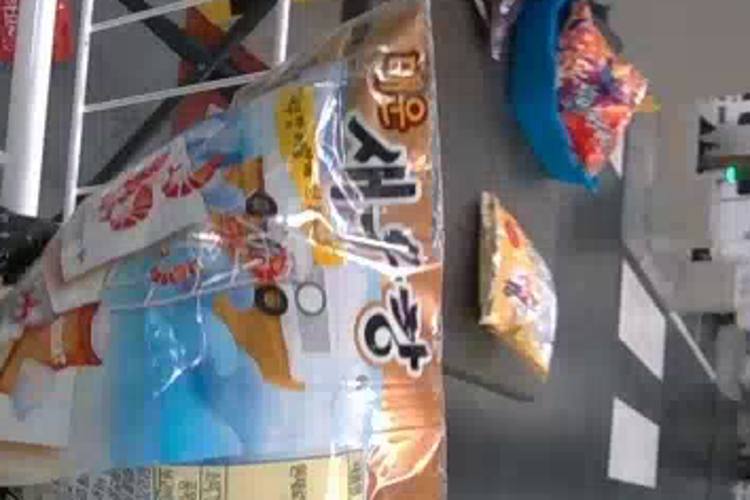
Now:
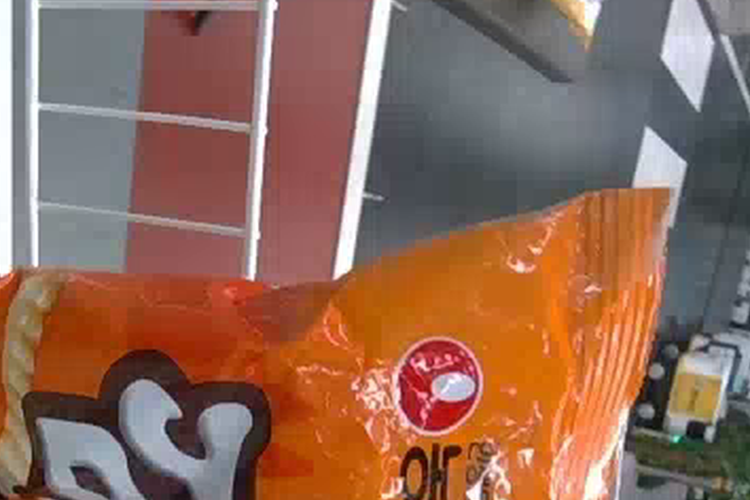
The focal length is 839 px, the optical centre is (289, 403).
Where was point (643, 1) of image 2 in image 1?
[595, 291]
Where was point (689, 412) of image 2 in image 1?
out of view
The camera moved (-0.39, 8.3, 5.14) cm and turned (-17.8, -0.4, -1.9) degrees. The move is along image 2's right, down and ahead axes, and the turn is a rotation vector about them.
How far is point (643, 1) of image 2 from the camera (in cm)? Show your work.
Match in image 1: (595, 291)
Lens distortion: too large to triangulate
Estimated depth ≈ 458.2 cm
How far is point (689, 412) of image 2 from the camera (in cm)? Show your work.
Match in image 1: out of view, so can't triangulate
Estimated depth ≈ 717.7 cm
